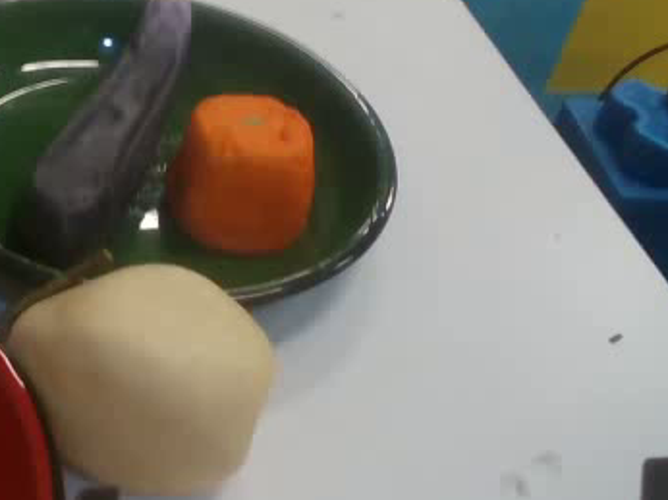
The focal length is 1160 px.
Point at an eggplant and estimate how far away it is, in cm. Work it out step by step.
Pixel: (89, 174)
Opposite edges: (85, 104), (157, 152)
Size in pixels = sqrt((157 - 85)^2 + (152 - 104)^2) = 87 px
Real size: about 3.7 cm
Distance from the camera = focal length * real size / size in pixels = 1160 * 3.7 / 87 = 49.3 cm
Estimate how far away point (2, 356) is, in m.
0.391
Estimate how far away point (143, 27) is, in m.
0.544
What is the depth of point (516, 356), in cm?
48.7
